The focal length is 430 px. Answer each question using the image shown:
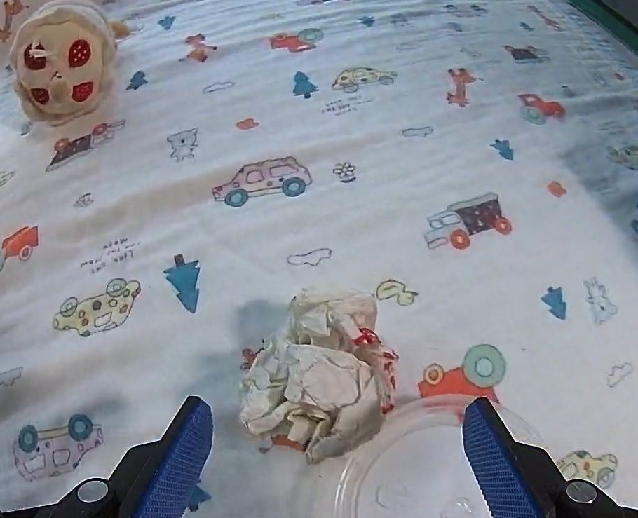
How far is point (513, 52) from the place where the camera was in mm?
335

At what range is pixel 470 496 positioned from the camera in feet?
0.510

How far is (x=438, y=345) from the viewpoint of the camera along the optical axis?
192 mm

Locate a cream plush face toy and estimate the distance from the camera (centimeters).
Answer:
(62, 61), 22.2 centimeters

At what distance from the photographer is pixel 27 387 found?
0.172 m

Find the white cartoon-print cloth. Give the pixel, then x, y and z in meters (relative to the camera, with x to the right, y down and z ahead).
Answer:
(266, 106), at (-0.035, -0.101, 0.274)

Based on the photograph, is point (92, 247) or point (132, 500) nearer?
point (132, 500)

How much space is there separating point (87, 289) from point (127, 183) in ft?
0.230

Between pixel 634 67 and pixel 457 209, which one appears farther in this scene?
pixel 634 67

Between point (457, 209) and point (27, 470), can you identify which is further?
point (457, 209)

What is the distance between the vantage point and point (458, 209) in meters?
0.233

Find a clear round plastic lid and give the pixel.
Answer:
[409,516]

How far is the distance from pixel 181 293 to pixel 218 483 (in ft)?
0.299

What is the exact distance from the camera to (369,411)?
13.3 centimetres

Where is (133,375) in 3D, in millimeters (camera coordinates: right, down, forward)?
(-85, 52, 180)

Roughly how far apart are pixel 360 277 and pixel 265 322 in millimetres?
51

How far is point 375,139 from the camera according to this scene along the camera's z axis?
261 millimetres

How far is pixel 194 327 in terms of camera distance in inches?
7.63

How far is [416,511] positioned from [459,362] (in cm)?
7.1

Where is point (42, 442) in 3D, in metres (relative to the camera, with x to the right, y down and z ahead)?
(-0.132, 0.083, 0.160)
